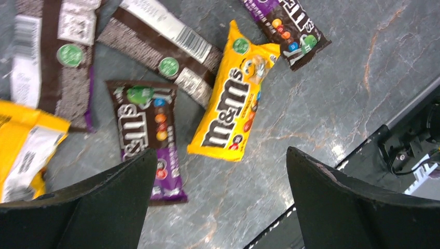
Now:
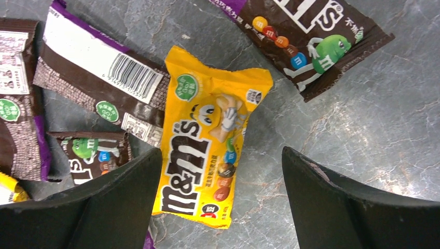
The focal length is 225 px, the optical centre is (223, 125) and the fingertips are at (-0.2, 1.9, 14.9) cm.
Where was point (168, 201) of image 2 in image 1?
[211, 134]
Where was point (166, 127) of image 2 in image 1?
[223, 72]
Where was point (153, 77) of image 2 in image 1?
[206, 45]
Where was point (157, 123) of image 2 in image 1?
[205, 78]
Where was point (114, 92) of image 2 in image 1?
[179, 51]
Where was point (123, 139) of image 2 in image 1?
[174, 91]
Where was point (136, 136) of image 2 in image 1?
[185, 89]
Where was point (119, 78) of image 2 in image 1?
[184, 41]
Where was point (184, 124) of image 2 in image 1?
[235, 71]
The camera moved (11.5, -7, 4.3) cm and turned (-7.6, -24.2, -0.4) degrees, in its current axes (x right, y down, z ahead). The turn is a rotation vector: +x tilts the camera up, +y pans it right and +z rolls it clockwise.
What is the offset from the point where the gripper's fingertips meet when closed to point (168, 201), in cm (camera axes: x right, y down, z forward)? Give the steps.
Same point in image 1: (211, 134)
Lens distortion: small
With the camera's turn undone = (211, 134) rotated by (7.6, 24.2, 0.4) degrees = (310, 103)
Disparity in x = 310 - 168 = 142 px
Pixels from centre = 310 - 223 = 87 px
Depth = (focal length * move right - pixels from centre * move ahead) / disparity = (225 * 11.5 - 87 * 4.3) / 142 = (2587.5 - 374.1) / 142 = 2213.4 / 142 = 15.6 cm
Right of the camera = (x - centre x) * depth / focal length = (168 - 223) * 15.6 / 225 = -3.8 cm
Down from the camera = (y - centre y) * depth / focal length = (201 - 125) * 15.6 / 225 = 5.3 cm
Offset = (right, down, depth) - fingertips = (-3.8, 5.3, 15.6) - (-0.2, 1.9, 14.9) = (-3.6, 3.4, 0.7) cm
Between the fingers? no
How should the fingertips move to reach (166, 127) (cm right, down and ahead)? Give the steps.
Same point in image 1: (223, 72)
Lens distortion: small
With the camera's turn undone = (223, 72) rotated by (7.6, 24.2, 0.4) degrees = (327, 32)
Disparity in x = 327 - 166 = 161 px
Pixels from centre = 327 - 223 = 104 px
Depth = (focal length * move right - pixels from centre * move ahead) / disparity = (225 * 11.5 - 104 * 4.3) / 161 = (2587.5 - 447.2) / 161 = 2140.3 / 161 = 13.3 cm
Right of the camera = (x - centre x) * depth / focal length = (166 - 223) * 13.3 / 225 = -3.4 cm
Down from the camera = (y - centre y) * depth / focal length = (127 - 125) * 13.3 / 225 = 0.1 cm
Offset = (right, down, depth) - fingertips = (-3.4, 0.1, 13.3) - (-0.2, 1.9, 14.9) = (-3.2, -1.8, -1.6) cm
Between the fingers? no
